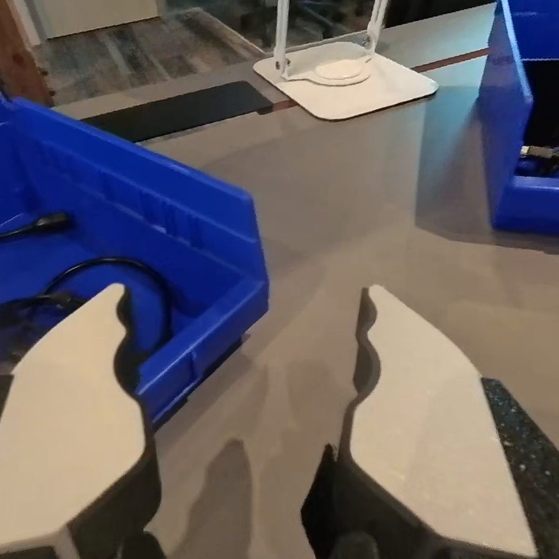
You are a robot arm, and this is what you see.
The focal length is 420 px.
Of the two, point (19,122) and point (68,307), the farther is point (19,122).
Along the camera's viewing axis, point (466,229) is 14.2 in out.
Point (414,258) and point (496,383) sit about 10.0 in from each other.
